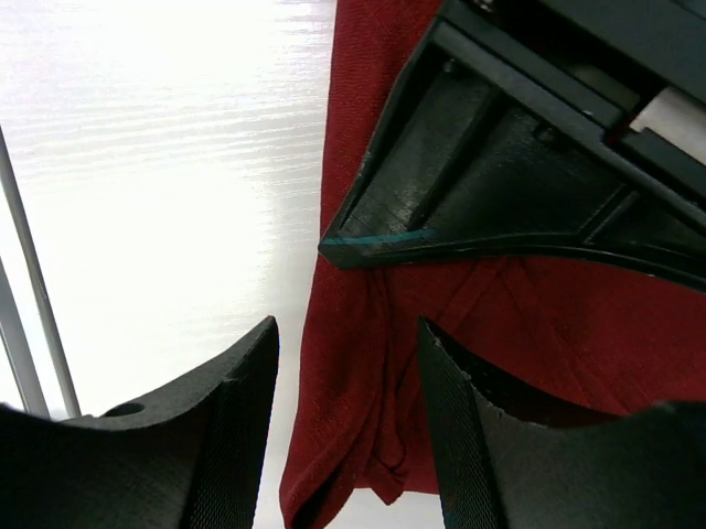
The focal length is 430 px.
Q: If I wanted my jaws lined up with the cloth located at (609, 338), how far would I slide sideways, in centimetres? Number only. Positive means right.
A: 11.2
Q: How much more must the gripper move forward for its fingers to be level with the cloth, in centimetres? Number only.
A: 1.3
